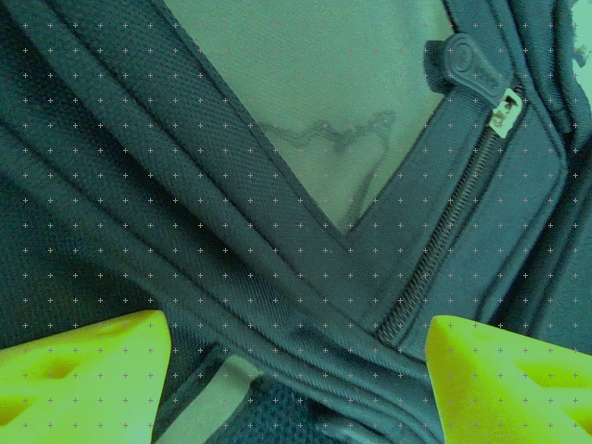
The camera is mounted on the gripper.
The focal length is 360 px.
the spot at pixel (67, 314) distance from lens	0.083 m
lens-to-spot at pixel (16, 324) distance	0.079 m
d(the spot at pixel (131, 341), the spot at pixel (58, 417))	0.023 m
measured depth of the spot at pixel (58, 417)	0.053 m
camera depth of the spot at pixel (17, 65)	0.071 m
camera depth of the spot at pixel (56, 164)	0.076 m
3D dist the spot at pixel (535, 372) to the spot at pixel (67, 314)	0.102 m
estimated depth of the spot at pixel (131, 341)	0.076 m
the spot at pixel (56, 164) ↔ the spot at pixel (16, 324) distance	0.036 m
